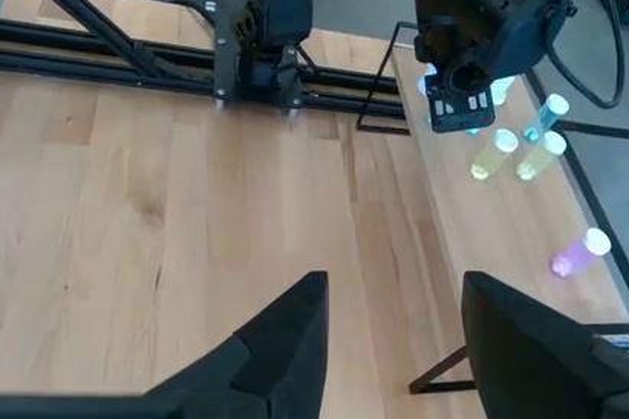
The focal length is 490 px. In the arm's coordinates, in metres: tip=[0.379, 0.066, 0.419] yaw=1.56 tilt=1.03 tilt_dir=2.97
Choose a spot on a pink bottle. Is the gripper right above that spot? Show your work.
Pink bottle: at (593, 246)
Spot straight below the gripper: below the image
Offset right in the image ≈ 0.303 m
Offset up in the image ≈ 0.209 m
Image right, in the arm's axes = (cos(yaw), sin(yaw)) = (cos(1.56), sin(1.56)) = (0.011, 1.000)
Image up, in the arm's axes = (-sin(yaw), cos(yaw)) = (-1.000, 0.011)
Move = offset right · image right + offset up · image up = 0.303 · (0.011, 1.000) + 0.209 · (-1.000, 0.011) = (-0.206, 0.305) m
Target = tip + move = (0.379, 0.066) + (-0.206, 0.305) = (0.173, 0.371) m
Length of the move = √((-0.206)² + 0.305²) = 0.368 m
Lined up (within 0.02 m)? 0.368 ≥ 0.02, so no
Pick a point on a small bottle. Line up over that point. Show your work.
Small bottle: at (504, 141)
Spot straight below the gripper: below the image
Offset right in the image ≈ 0.225 m
Offset up in the image ≈ 0.321 m
Image right, in the arm's axes = (cos(yaw), sin(yaw)) = (cos(1.56), sin(1.56)) = (0.011, 1.000)
Image up, in the arm's axes = (-sin(yaw), cos(yaw)) = (-1.000, 0.011)
Move = offset right · image right + offset up · image up = 0.225 · (0.011, 1.000) + 0.321 · (-1.000, 0.011) = (-0.319, 0.229) m
Target = tip + move = (0.379, 0.066) + (-0.319, 0.229) = (0.060, 0.295) m
Length of the move = √((-0.319)² + 0.229²) = 0.393 m
Lined up to begin with (within 0.02 m)? 0.393 ≥ 0.02, so no
